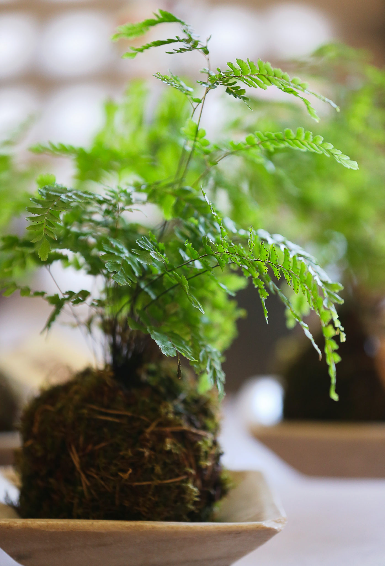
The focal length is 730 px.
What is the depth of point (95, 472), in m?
0.355
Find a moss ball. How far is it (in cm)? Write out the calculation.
Location: (120, 450)
Endpoints: (18, 455), (217, 445)
Span in pixels = sqrt((217 - 18)^2 + (455 - 445)^2) = 199 px
Actual span ≈ 10.0 cm
Distance = focal length * actual span / span in pixels = 730 * 10.0 / 199 = 36.7 cm
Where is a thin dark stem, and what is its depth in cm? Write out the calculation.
Location: (195, 136)
Endpoints: (182, 181), (207, 87)
Span in pixels = sqrt((207 - 182)^2 + (181 - 87)^2) = 97 px
Actual span ≈ 4.8 cm
Distance = focal length * actual span / span in pixels = 730 * 4.8 / 97 = 36.1 cm
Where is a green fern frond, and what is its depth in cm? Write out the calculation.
Location: (263, 81)
Endpoints: (217, 70), (338, 107)
Span in pixels = sqrt((338 - 217)^2 + (107 - 70)^2) = 127 px
Actual span ≈ 5.6 cm
Distance = focal length * actual span / span in pixels = 730 * 5.6 / 127 = 32.2 cm
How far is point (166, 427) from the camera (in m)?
0.366
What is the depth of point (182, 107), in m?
0.495
